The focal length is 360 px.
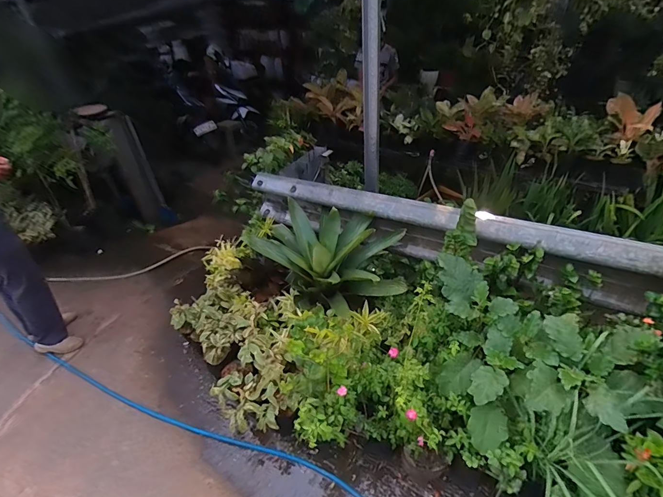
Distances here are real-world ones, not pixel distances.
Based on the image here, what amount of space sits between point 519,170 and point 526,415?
6.065 feet

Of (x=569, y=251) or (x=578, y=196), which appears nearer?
(x=569, y=251)

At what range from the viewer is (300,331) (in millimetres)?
1304

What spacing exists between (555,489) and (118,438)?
1683 mm

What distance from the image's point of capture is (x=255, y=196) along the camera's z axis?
224.3cm

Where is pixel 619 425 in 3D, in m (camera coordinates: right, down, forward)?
(0.800, 0.492, 1.002)

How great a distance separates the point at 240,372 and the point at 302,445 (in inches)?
15.62

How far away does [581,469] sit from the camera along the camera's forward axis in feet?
3.46

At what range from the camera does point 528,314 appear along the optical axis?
4.118 ft

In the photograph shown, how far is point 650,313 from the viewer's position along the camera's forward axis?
1253mm

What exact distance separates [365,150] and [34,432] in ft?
6.61

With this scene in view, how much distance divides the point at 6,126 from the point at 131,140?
691 millimetres

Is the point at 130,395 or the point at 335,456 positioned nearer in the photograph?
the point at 335,456

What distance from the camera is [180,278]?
2322mm

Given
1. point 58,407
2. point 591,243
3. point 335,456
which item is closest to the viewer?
point 591,243

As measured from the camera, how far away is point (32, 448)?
5.099 feet

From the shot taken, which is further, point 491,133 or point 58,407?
point 491,133

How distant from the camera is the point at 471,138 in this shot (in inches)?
104.53

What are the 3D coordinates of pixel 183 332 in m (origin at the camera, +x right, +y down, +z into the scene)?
(-0.747, 0.423, 1.827)

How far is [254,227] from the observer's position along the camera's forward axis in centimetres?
197.0

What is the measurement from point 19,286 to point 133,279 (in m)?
0.70

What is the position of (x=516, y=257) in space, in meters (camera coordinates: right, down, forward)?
(0.696, 0.035, 1.361)

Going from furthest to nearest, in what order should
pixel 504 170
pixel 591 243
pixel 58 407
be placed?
pixel 504 170
pixel 58 407
pixel 591 243
